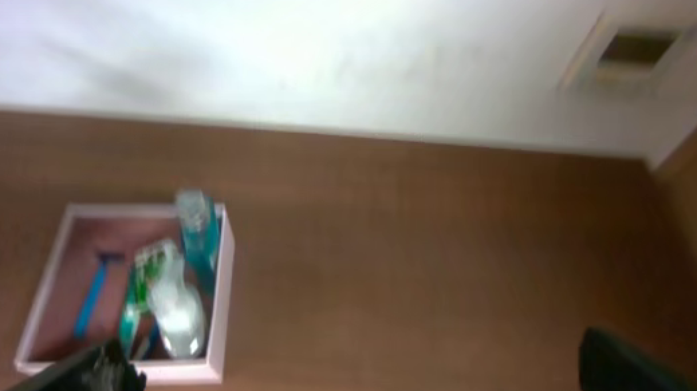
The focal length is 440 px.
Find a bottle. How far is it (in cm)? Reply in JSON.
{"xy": [197, 216], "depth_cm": 45.4}
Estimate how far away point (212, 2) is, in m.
0.570
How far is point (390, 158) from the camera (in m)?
0.732
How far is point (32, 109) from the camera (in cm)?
73.9
